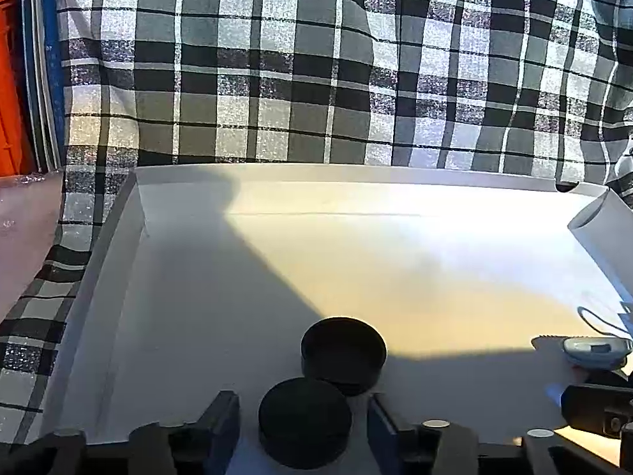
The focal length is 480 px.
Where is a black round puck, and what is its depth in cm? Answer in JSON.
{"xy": [304, 424], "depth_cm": 16.5}
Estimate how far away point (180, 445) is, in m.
0.095
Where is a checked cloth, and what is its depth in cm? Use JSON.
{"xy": [341, 27], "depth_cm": 22.7}
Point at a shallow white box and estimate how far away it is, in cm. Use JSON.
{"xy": [104, 295], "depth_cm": 18.7}
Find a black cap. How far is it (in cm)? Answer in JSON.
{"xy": [342, 355], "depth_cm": 18.9}
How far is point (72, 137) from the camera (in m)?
0.235
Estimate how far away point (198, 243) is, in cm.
24.1
